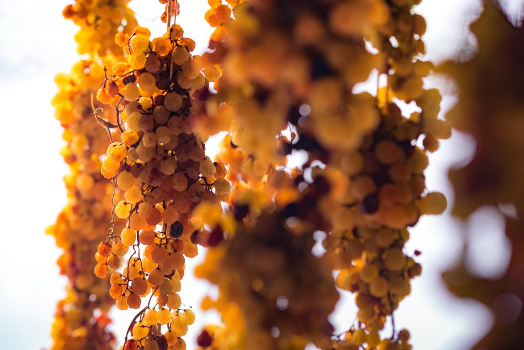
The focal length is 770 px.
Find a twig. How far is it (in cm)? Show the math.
Pixel: (103, 119)
Edges: (91, 93), (112, 143)
Apparent span = sqrt((112 - 91)^2 + (143 - 93)^2) = 54 px
True span ≈ 3.9 cm
Depth = focal length * true span / apparent span = 770 * 3.9 / 54 = 55.6 cm
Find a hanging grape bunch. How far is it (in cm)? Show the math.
Pixel: (155, 182)
Edges: (153, 347), (158, 38)
Apparent span = sqrt((158 - 153)^2 + (347 - 38)^2) = 309 px
True span ≈ 21.6 cm
Depth = focal length * true span / apparent span = 770 * 21.6 / 309 = 53.8 cm
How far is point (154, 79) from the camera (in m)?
0.529
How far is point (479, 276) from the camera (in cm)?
41.5
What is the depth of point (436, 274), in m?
0.423
